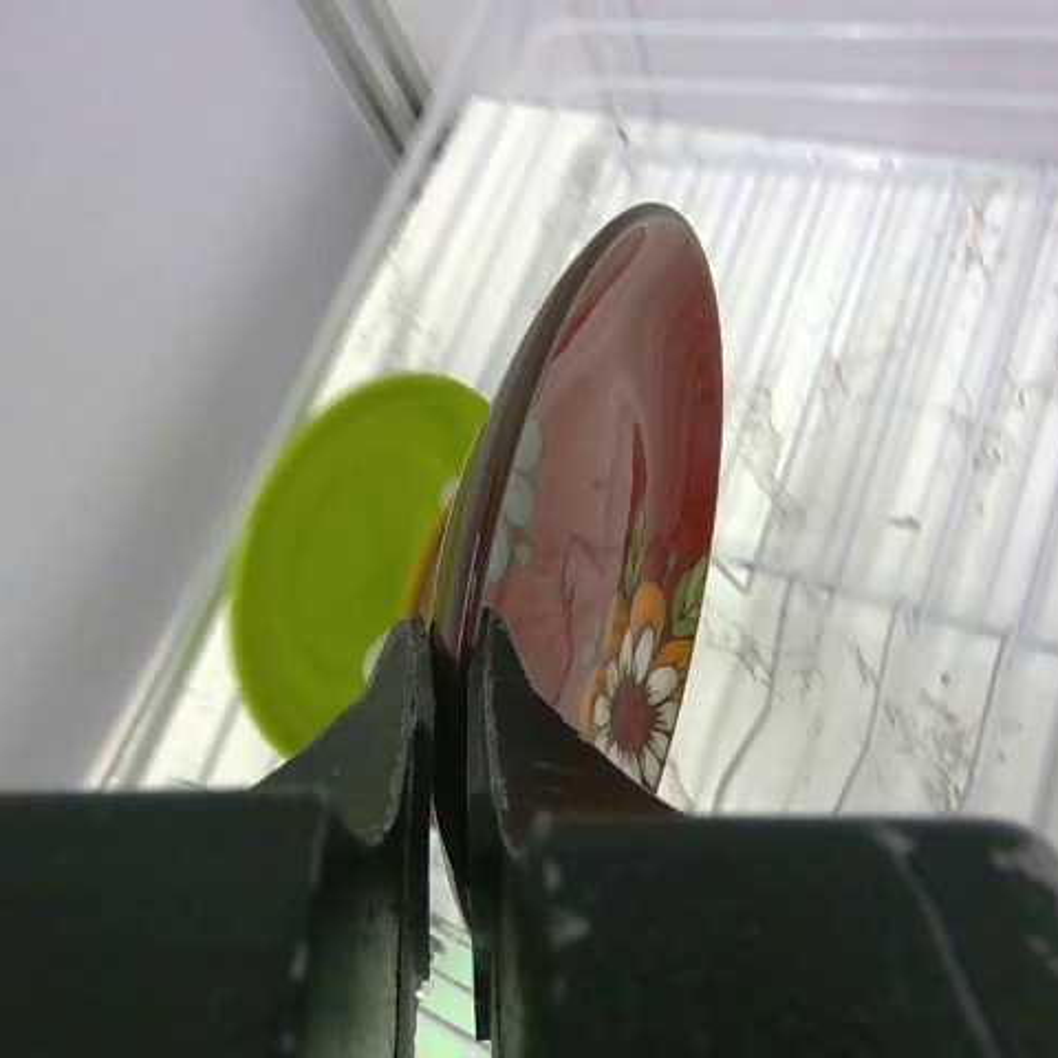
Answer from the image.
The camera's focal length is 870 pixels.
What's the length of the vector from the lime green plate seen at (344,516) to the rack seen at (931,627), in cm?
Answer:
22.0 cm
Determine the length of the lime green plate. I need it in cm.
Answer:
12.4 cm
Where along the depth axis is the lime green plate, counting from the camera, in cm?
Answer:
29.0 cm
